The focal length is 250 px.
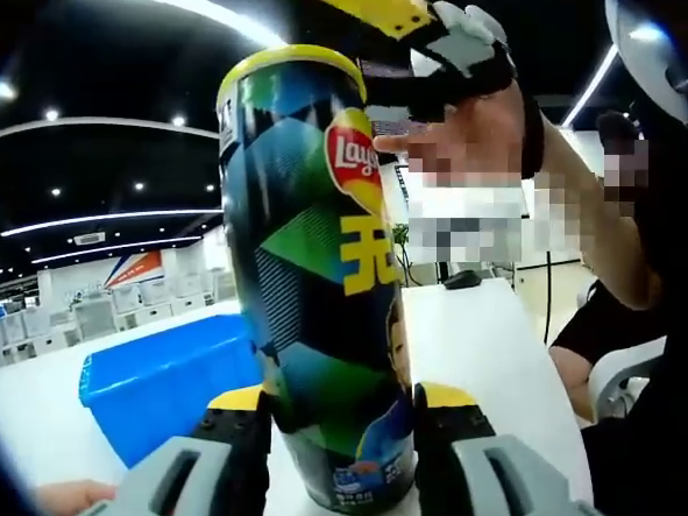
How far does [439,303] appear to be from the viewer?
1.498ft

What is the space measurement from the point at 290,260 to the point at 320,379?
0.037 metres

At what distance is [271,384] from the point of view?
0.074 metres

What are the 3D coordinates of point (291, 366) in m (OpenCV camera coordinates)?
(-0.016, 0.033, 0.069)

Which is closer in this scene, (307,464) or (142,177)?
(307,464)

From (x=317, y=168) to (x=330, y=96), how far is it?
0.030 metres

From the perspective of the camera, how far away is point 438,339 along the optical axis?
29.0 cm

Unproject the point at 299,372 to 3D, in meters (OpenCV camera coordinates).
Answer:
(-0.014, 0.035, 0.069)

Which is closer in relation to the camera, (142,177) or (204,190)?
(142,177)

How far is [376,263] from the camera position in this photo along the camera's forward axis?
0.077 m

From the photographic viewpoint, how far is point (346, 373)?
70mm

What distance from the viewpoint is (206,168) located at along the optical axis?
139.73 inches

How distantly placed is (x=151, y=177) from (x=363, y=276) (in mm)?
4567

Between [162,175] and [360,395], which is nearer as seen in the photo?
[360,395]

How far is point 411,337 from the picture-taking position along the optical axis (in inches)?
12.76

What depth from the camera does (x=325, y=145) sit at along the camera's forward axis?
0.071 meters

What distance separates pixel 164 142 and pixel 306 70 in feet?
12.402

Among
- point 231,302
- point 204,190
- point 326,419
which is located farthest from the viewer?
point 204,190

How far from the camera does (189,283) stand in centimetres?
220.4

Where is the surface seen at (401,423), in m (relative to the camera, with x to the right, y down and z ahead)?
(0.022, 0.063, 0.077)

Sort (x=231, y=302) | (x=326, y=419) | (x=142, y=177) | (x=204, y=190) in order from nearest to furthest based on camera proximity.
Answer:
(x=326, y=419) → (x=231, y=302) → (x=142, y=177) → (x=204, y=190)

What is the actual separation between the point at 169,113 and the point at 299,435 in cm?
324.9

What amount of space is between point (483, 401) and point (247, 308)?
0.598ft
